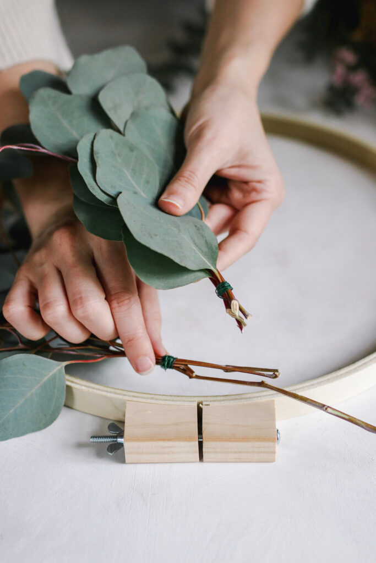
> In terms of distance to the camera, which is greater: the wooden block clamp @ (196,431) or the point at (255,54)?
The point at (255,54)
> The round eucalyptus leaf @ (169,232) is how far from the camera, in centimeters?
Roughly 39.9 cm
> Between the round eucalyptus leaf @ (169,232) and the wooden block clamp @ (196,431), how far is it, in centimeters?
Roughly 11.3 cm
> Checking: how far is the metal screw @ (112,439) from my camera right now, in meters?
Roughly 0.420 m
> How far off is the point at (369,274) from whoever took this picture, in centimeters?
Roughly 52.6 cm
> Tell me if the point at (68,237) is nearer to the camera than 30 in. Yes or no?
Yes
